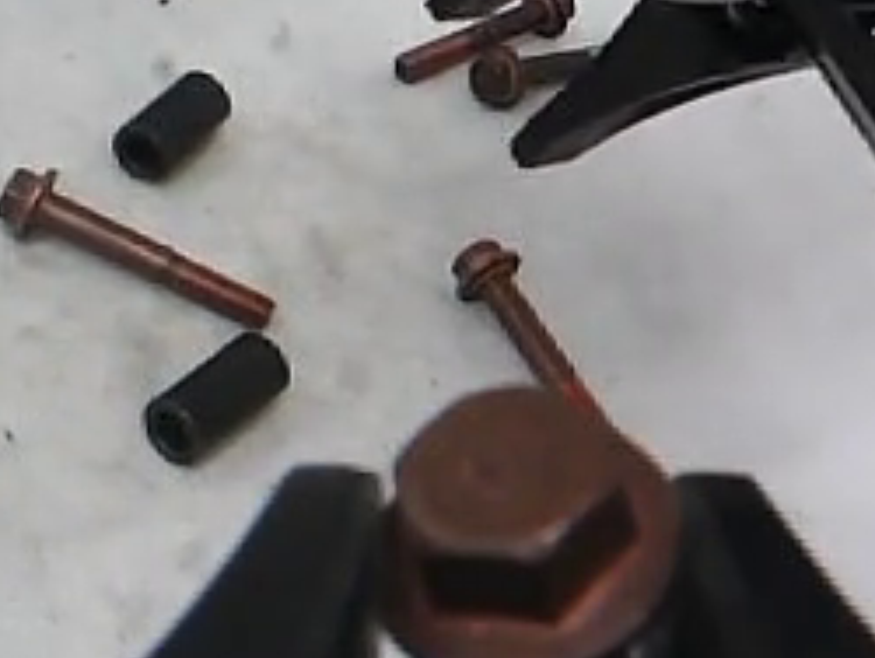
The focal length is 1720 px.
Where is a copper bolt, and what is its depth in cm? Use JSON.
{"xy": [29, 204], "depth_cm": 42.1}
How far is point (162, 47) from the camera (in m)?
0.505
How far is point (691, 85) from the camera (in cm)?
34.2
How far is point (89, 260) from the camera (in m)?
0.434
